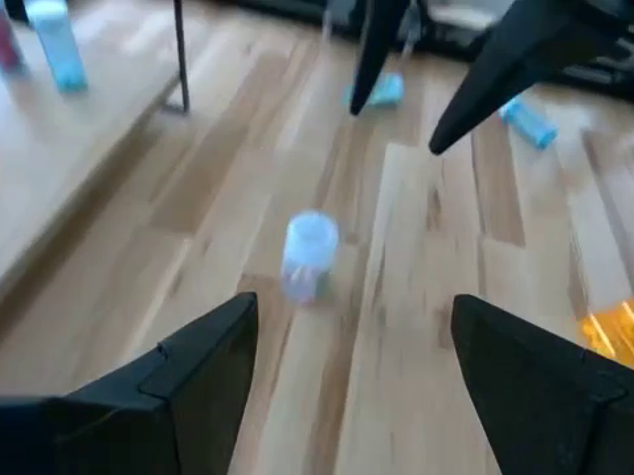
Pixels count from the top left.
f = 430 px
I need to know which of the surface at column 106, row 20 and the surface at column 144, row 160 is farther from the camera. the surface at column 106, row 20
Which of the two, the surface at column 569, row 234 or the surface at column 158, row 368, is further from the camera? the surface at column 569, row 234
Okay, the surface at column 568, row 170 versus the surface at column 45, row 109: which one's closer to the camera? the surface at column 45, row 109
